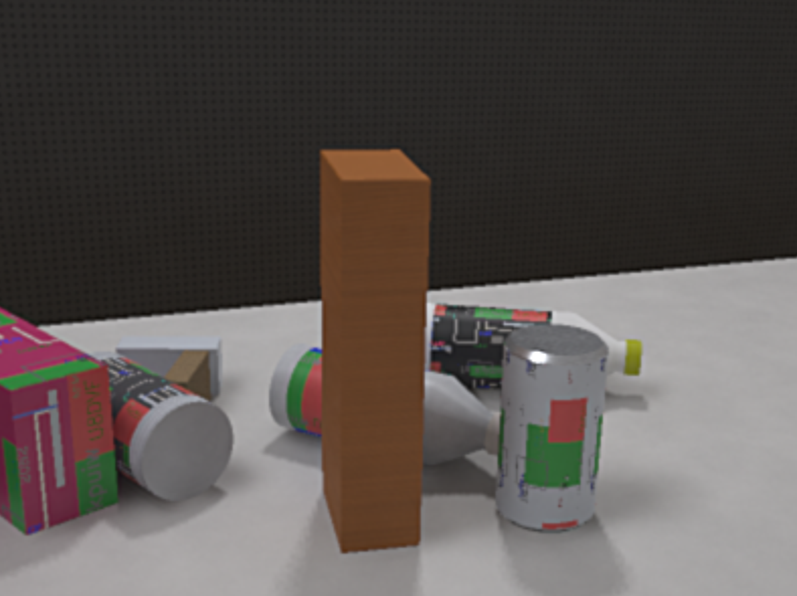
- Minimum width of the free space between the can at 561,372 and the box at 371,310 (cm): 6cm
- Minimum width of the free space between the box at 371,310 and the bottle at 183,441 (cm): 6cm
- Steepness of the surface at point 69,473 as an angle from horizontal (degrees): 90°
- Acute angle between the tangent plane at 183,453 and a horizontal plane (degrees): 90°
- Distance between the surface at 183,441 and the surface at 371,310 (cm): 18cm
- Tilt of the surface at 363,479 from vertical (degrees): 0°
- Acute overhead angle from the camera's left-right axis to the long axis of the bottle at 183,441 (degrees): 48°
